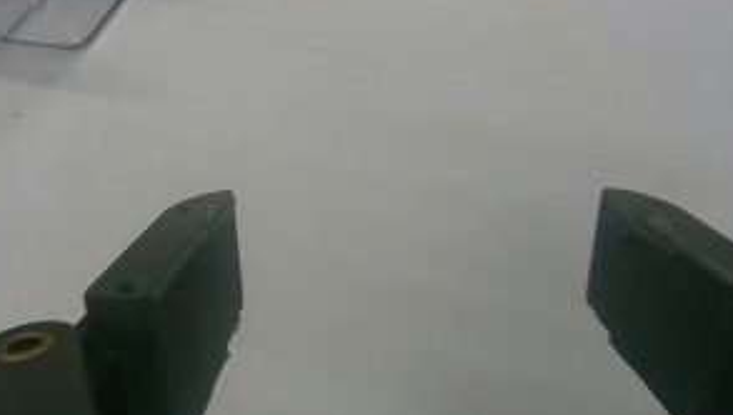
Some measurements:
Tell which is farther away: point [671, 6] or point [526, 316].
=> point [671, 6]
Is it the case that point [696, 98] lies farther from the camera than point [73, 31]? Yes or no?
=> no
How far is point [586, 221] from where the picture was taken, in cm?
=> 16.5 cm
